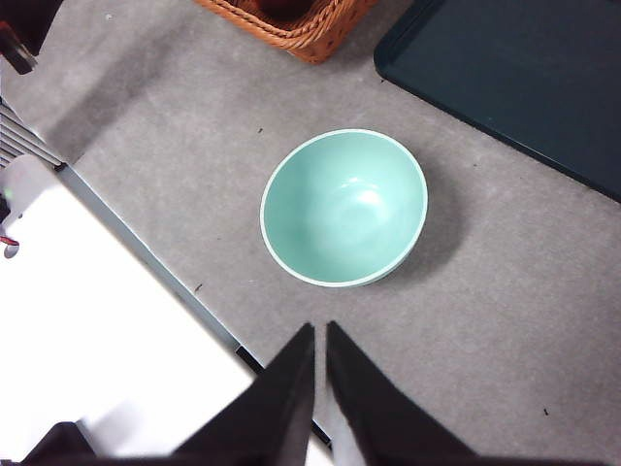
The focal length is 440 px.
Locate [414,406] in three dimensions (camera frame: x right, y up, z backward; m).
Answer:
(0.017, -0.032, -0.080)

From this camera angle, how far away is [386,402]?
0.262 feet

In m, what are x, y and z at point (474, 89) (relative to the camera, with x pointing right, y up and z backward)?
(0.130, 0.118, -0.366)

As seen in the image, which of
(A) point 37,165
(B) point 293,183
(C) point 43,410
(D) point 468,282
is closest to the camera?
(D) point 468,282

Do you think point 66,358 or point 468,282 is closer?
point 468,282

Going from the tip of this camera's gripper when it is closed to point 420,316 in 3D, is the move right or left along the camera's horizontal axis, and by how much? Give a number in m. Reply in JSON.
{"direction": "right", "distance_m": 0.073}

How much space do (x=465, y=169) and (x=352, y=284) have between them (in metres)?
0.14

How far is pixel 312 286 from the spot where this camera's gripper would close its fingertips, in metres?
0.23

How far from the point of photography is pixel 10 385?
39.5 centimetres

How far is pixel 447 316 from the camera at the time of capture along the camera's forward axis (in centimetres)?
31.1

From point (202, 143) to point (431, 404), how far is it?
1.021ft

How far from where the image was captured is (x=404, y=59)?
39.7cm

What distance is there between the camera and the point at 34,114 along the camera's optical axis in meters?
0.52

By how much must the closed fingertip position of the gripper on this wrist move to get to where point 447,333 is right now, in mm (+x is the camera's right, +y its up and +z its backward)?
(90, -42, -185)

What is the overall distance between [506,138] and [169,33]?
1.278 feet

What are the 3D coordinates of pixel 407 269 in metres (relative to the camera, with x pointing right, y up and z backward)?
(0.067, -0.029, -0.332)

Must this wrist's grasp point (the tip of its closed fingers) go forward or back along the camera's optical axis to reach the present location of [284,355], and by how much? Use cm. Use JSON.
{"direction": "back", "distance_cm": 2.3}

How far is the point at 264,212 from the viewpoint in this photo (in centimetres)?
31.8

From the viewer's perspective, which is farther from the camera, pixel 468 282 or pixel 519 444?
pixel 468 282

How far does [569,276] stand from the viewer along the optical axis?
0.30 metres

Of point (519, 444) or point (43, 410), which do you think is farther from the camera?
point (43, 410)

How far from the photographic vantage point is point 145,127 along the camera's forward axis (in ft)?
1.52

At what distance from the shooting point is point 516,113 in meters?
0.35

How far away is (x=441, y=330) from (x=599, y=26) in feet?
0.91

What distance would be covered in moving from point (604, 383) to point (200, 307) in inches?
11.71

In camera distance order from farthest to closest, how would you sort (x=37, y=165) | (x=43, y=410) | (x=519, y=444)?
(x=37, y=165) → (x=43, y=410) → (x=519, y=444)

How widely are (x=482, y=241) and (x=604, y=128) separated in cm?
12.2
